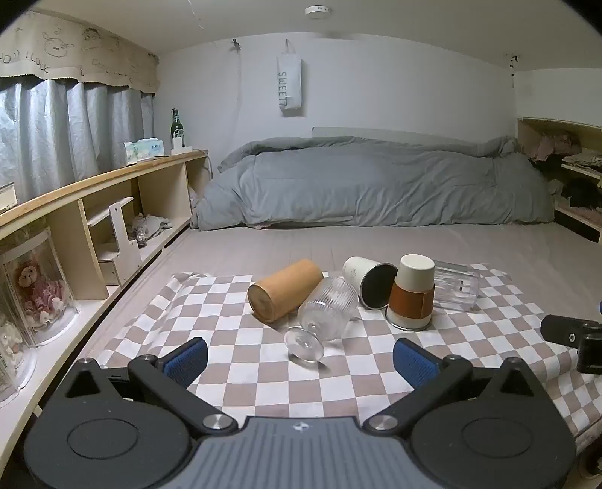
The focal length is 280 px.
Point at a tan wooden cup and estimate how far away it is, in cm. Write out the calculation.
Pixel: (284, 290)
Edges: (251, 307), (322, 274)
Size in the image = √((322 - 251)² + (307 - 274)²) = 78 px
True size ≈ 13.6 cm
Distance from the camera = focal length × true size / size in the image = 280 × 13.6 / 78 = 48.8 cm
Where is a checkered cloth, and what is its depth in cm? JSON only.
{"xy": [263, 361], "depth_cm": 38.2}
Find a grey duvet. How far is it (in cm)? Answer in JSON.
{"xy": [376, 188], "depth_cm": 112.7}
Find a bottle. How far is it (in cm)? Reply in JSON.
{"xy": [177, 128], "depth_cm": 124.0}
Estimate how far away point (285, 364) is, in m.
0.38
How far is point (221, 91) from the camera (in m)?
1.22
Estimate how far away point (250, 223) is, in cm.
112.0
